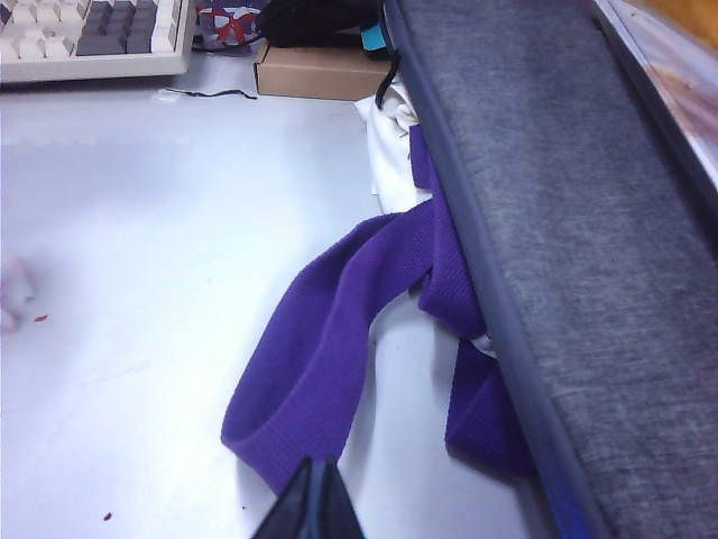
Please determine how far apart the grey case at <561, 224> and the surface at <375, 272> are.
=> Somewhere around 9.0 cm.
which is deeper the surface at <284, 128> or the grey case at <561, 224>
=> Probably the surface at <284, 128>.
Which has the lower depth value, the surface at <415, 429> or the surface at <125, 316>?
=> Looks like the surface at <415, 429>.
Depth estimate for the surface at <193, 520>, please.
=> It's 19.8 cm away.
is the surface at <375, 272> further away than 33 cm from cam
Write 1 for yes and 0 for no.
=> 0
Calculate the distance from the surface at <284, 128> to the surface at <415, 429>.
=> Looks like 28.2 cm.
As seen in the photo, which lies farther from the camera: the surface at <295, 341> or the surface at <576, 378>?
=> The surface at <295, 341> is more distant.
